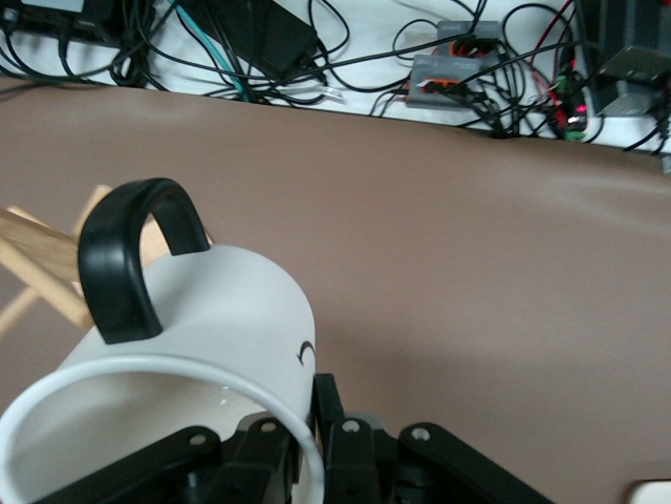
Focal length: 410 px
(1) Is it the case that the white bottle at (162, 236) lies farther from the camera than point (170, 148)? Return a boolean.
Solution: I can't see the white bottle here.
